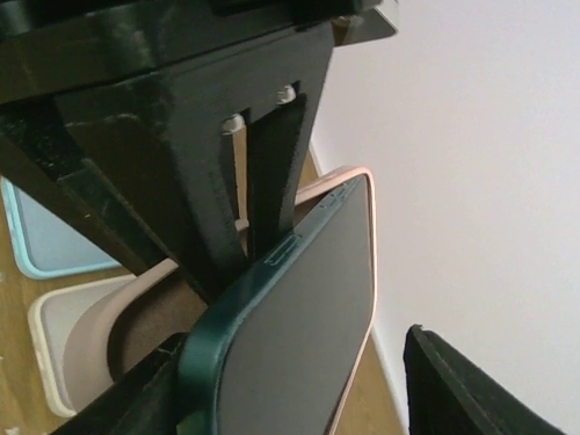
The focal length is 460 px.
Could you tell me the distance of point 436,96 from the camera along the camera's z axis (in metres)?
0.495

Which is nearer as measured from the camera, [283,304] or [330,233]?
[283,304]

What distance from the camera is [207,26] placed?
0.071 m

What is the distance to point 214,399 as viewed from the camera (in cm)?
7.4

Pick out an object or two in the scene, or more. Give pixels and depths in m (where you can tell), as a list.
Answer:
- light blue case [45, 234]: 0.294 m
- beige case [74, 345]

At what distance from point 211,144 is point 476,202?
46.0cm

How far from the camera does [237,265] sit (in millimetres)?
102

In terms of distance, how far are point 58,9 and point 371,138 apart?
500 millimetres

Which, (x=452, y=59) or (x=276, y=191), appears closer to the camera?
(x=276, y=191)

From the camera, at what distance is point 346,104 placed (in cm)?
56.5

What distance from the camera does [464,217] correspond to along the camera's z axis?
495mm

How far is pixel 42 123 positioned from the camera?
8.6cm

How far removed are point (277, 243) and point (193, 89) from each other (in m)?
0.059

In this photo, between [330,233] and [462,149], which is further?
[462,149]

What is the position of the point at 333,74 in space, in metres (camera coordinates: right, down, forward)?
(0.056, -0.182, 0.570)

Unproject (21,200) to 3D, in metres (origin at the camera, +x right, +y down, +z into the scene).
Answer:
(-0.170, -0.011, 0.290)

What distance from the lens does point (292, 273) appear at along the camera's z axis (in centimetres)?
10.7

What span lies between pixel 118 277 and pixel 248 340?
26.3 centimetres
